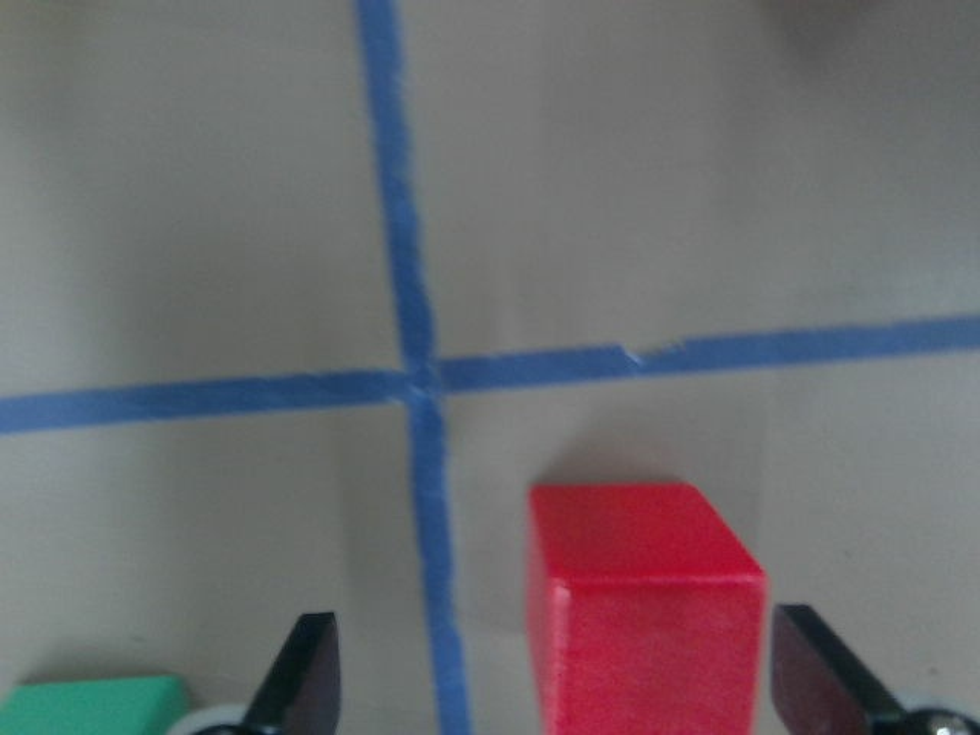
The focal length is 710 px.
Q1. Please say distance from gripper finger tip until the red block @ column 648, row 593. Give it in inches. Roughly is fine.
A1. around 1 inch

